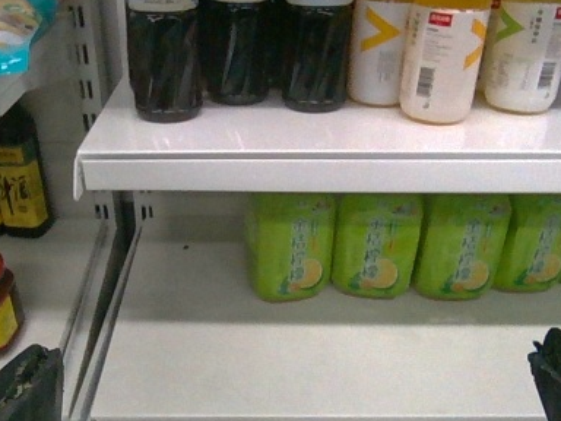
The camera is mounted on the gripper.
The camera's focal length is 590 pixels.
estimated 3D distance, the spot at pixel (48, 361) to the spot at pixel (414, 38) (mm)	498
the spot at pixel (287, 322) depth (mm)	700
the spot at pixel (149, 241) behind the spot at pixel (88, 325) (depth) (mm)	155
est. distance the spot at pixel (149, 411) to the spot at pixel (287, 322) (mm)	197
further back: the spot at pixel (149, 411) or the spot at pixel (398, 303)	spot at pixel (398, 303)
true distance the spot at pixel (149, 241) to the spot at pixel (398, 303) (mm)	359
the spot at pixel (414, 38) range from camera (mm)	533
